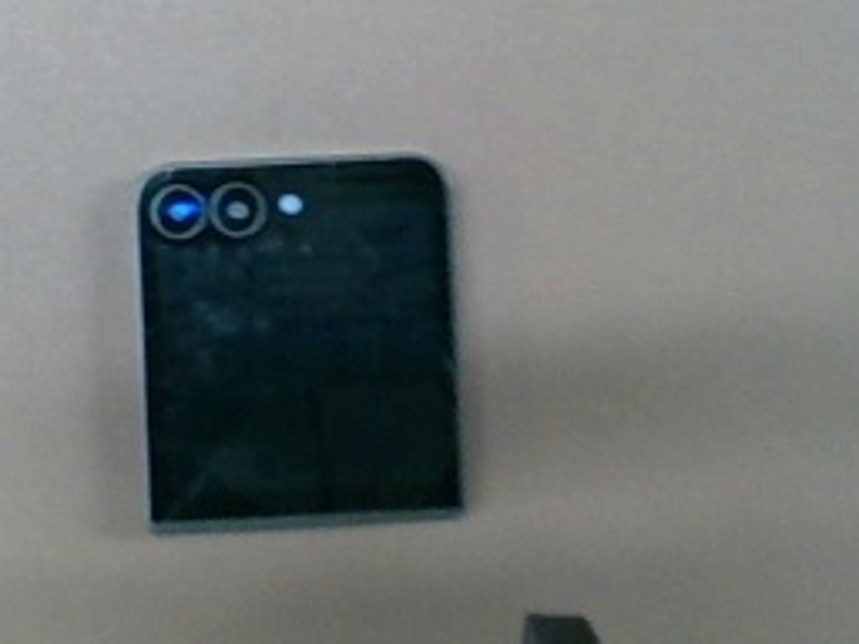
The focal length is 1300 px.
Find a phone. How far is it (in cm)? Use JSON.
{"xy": [290, 273], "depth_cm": 29.6}
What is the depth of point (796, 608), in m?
0.310
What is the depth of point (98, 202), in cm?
30.7
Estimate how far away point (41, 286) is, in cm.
30.7
